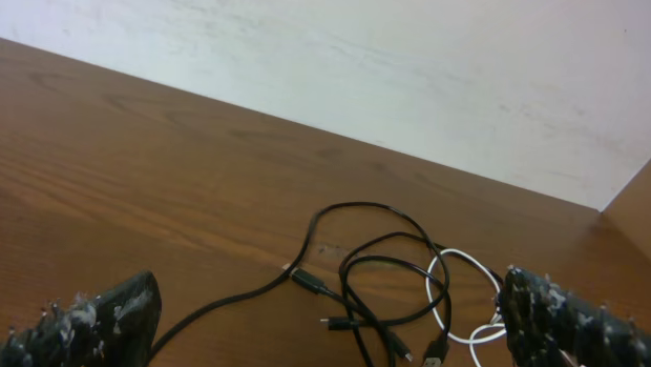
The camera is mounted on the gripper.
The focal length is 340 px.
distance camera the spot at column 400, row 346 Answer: About 280 mm.
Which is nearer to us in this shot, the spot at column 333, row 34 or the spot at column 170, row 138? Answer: The spot at column 170, row 138 is in front.
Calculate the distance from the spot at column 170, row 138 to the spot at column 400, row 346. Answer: My estimate is 376 mm.
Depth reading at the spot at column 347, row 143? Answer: Around 597 mm.
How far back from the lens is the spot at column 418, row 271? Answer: Approximately 370 mm.
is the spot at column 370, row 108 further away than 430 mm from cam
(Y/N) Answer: Y.
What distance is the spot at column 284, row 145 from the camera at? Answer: 527 mm.
